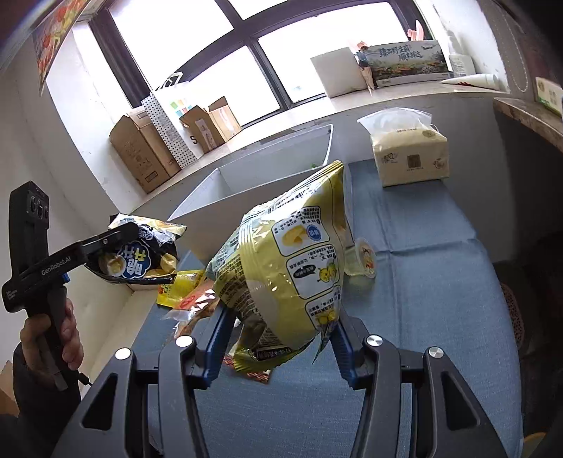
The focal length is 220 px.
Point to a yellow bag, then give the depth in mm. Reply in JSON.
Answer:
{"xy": [291, 268], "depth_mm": 82}

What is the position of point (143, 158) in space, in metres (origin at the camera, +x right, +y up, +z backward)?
(-0.614, 0.388, -0.795)

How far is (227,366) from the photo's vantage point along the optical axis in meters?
0.224

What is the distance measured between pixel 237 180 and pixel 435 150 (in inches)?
16.56

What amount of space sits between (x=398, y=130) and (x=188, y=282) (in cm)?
46.5

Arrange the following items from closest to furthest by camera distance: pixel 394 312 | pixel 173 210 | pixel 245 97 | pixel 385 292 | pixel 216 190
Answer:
pixel 394 312 → pixel 385 292 → pixel 216 190 → pixel 173 210 → pixel 245 97

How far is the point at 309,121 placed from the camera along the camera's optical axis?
16.53 inches

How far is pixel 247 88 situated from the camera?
2.821ft

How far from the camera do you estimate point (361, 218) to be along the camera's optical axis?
31.2 cm

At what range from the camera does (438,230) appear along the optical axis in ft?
0.730

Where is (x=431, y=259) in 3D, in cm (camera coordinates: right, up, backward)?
(17.7, -1.8, -20.2)

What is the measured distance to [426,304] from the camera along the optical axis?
0.171 meters

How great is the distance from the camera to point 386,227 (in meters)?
0.273

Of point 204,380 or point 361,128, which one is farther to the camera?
point 361,128

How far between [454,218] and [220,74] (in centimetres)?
113.9

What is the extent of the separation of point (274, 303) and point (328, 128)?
376 mm

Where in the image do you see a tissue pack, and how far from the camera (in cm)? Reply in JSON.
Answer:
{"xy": [410, 156], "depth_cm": 28.1}

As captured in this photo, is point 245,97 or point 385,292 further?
point 245,97

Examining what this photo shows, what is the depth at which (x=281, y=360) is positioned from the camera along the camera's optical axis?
0.098 meters
